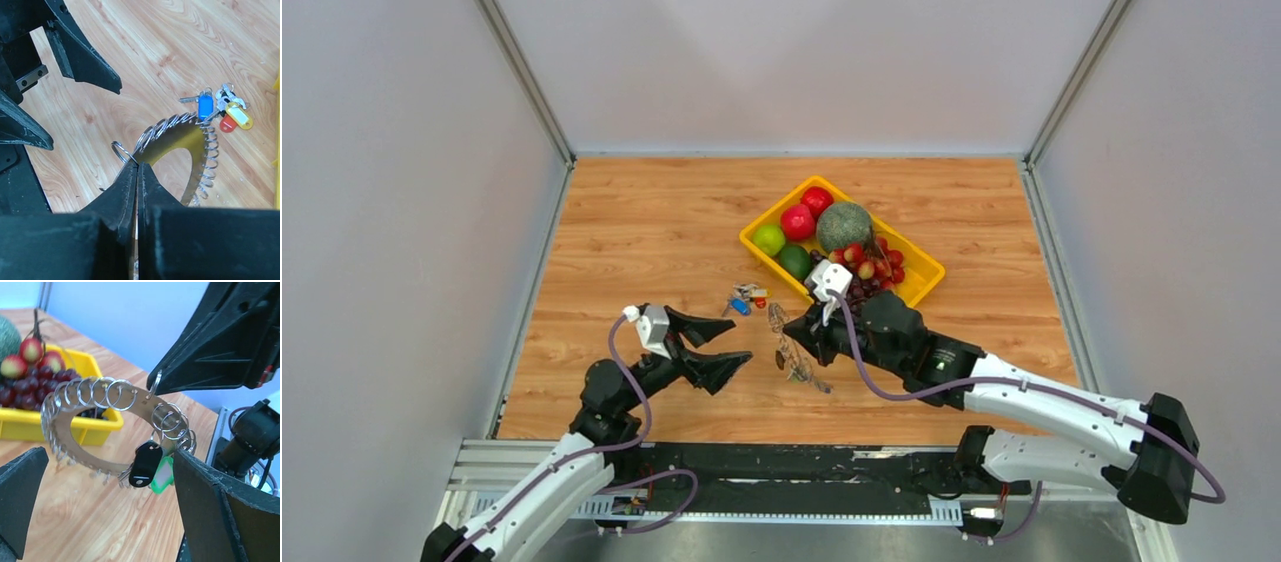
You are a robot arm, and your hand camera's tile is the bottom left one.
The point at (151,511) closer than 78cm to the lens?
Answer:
yes
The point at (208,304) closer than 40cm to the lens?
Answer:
yes
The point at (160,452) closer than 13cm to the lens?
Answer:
no
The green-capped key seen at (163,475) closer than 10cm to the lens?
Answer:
no
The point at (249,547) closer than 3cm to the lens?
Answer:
no
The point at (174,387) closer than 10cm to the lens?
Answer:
no
